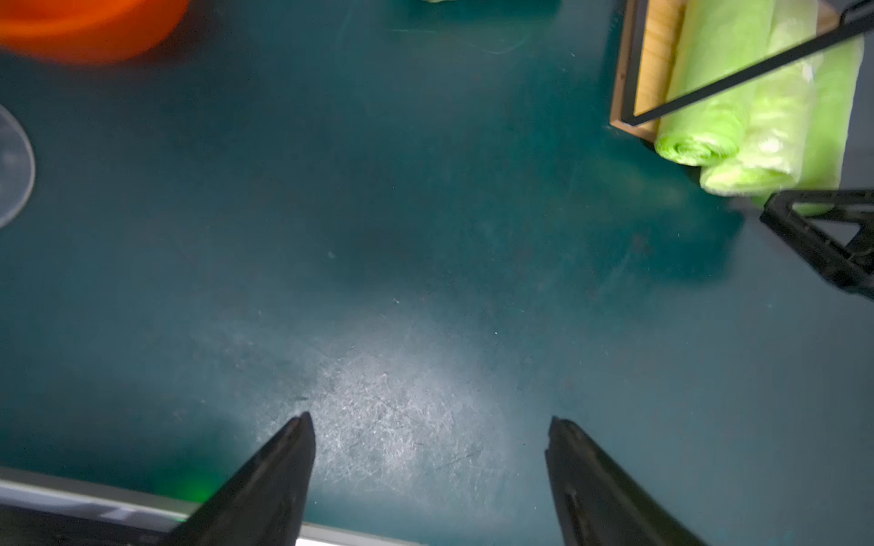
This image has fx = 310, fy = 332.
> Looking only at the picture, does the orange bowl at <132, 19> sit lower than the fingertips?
No.
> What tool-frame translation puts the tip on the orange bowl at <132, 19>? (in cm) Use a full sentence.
Using the gripper's own axes, the move from the fingertips to the orange bowl is 11.7 cm to the left, 11.4 cm up and 8.4 cm forward.
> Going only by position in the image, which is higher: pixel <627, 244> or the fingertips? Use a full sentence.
In the image, pixel <627, 244> appears higher than the fingertips.
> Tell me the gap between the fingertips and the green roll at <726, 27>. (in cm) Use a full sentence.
Measured at the fingertips, my distance to the green roll at <726, 27> is 31.5 cm.
